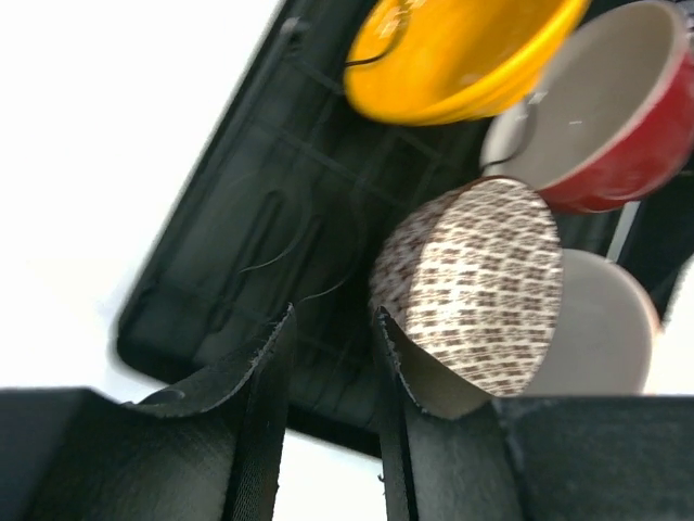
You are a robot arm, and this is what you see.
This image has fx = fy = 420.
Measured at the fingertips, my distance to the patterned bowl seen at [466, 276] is 4.8 inches.
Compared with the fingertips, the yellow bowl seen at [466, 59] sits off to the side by 2.7 inches right.
